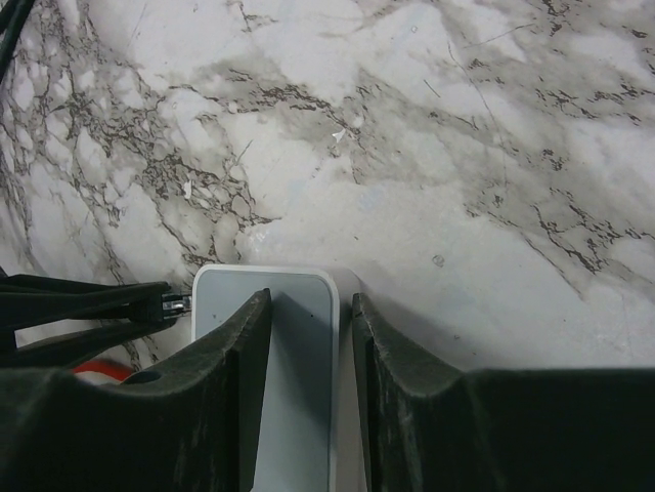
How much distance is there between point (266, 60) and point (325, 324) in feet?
0.404

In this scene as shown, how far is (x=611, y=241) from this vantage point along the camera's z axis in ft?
0.407

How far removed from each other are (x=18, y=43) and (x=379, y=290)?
1.013 feet

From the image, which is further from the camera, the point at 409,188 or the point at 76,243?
the point at 76,243

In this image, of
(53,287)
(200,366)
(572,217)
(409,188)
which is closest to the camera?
(200,366)

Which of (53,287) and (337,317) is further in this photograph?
(53,287)

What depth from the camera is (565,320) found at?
129 mm

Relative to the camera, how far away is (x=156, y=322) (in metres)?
0.191

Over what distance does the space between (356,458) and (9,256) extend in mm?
274

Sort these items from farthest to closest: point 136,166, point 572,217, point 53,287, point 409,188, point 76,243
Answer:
point 76,243 → point 136,166 → point 53,287 → point 409,188 → point 572,217

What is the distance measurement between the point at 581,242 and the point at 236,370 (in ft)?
0.369

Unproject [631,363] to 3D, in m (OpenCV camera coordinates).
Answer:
(0.092, 0.035, 0.121)

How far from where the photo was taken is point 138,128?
0.221 metres

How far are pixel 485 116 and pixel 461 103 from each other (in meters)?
0.010

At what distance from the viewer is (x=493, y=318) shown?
0.456ft

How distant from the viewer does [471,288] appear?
0.142 metres

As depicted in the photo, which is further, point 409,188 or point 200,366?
point 409,188

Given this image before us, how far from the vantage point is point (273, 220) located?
180 mm

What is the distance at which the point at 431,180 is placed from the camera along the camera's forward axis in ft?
0.490

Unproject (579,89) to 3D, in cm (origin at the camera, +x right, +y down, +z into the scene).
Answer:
(8.1, -5.2, 12.9)

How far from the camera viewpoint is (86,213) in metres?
0.240

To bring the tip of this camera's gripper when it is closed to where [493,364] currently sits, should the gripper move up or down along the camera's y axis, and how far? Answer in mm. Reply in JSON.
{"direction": "down", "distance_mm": 21}

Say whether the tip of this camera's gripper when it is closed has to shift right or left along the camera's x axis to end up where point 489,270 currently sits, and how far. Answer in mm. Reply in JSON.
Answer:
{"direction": "right", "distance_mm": 61}

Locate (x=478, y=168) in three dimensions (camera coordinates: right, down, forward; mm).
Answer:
(52, -29, 142)

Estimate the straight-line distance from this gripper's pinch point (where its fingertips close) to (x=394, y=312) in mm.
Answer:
31

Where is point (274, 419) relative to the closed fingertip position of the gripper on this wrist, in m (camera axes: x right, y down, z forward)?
(-0.015, 0.044, 0.001)
